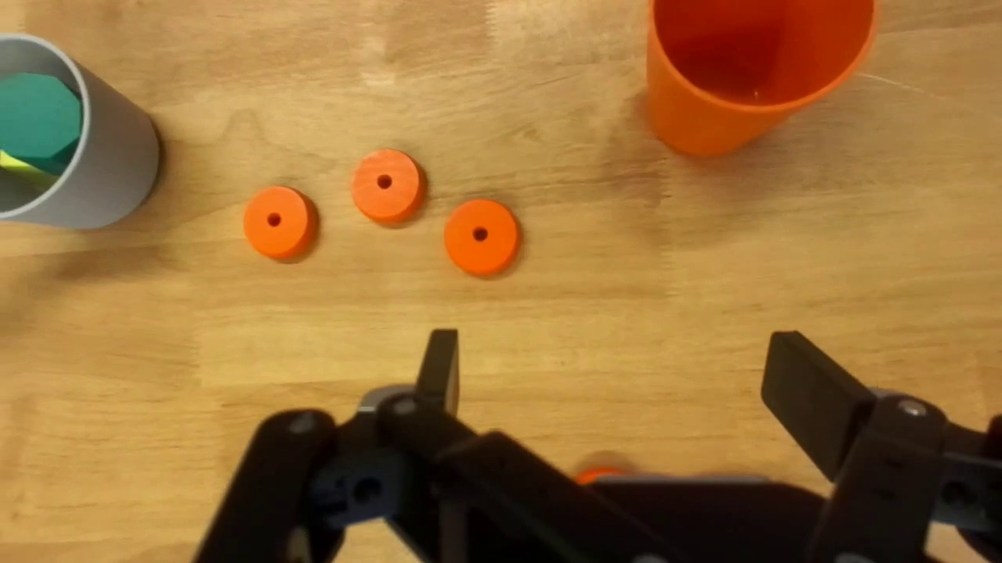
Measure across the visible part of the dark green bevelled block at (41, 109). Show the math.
Physical size ≈ 4.2 cm
Edge pixels: (41, 74), (41, 170)
Apparent size = 170 - 74 = 96 px
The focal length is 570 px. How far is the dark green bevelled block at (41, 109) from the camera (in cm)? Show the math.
Distance = focal length · physical size / apparent size = 570 · 4.2 / 96 = 24.9 cm
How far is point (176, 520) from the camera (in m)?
0.29
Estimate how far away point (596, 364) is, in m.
0.28
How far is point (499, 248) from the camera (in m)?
0.28
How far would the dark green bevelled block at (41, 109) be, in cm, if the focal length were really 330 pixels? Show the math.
Distance = focal length · physical size / apparent size = 330 · 4.2 / 96 = 14.4 cm
